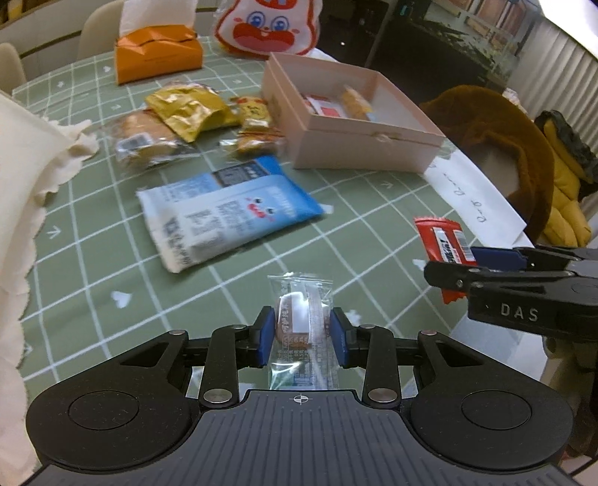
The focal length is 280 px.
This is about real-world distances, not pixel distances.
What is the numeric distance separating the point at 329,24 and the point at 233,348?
2.596 m

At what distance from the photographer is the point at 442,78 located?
1.525m

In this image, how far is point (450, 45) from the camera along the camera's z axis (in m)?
1.346

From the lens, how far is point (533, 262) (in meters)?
0.160

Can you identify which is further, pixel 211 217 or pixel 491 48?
pixel 491 48

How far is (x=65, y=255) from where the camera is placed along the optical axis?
17.5cm

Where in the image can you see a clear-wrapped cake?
[297,318]

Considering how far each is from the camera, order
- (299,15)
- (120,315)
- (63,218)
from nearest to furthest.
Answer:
(120,315) → (63,218) → (299,15)

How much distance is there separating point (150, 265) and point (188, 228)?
4.1cm

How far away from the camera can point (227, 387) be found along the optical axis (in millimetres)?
64

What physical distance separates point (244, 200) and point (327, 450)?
0.208 meters

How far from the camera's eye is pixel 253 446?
0.148 ft

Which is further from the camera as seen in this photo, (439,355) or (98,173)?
(98,173)

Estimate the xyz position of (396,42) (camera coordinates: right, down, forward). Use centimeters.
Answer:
(77.4, -160.7, 165.2)

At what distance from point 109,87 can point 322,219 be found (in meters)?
0.410

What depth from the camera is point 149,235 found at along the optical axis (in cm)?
20.7

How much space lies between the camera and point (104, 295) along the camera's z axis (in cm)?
16.9

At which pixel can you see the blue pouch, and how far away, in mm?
(228,211), 218 mm

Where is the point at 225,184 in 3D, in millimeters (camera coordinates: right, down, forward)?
(-63, -55, 235)
